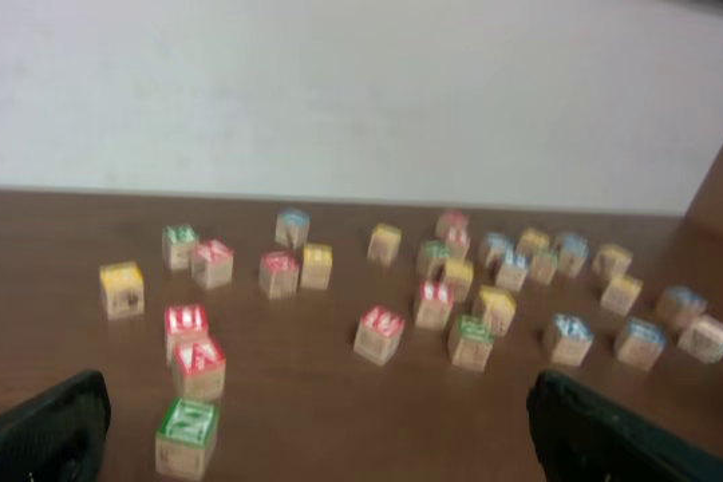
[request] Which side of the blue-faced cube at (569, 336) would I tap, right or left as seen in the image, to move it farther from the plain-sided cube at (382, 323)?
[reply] left
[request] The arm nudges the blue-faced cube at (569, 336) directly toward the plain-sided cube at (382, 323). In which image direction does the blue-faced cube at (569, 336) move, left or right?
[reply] left
